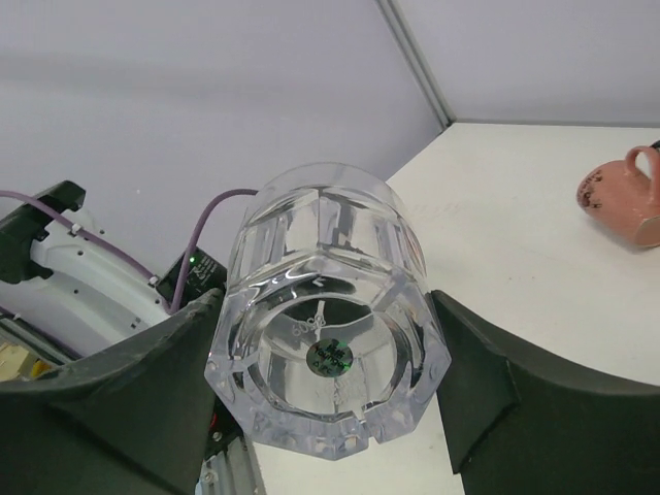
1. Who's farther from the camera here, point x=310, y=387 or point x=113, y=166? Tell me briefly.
Point x=113, y=166, I'd say.
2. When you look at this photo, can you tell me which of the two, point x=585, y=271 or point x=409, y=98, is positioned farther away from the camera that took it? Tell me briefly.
point x=409, y=98
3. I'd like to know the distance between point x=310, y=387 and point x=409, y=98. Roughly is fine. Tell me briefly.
roughly 95 cm
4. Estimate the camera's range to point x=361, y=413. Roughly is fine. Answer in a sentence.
That's 12 cm.
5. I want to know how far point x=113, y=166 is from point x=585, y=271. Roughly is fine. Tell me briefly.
80 cm
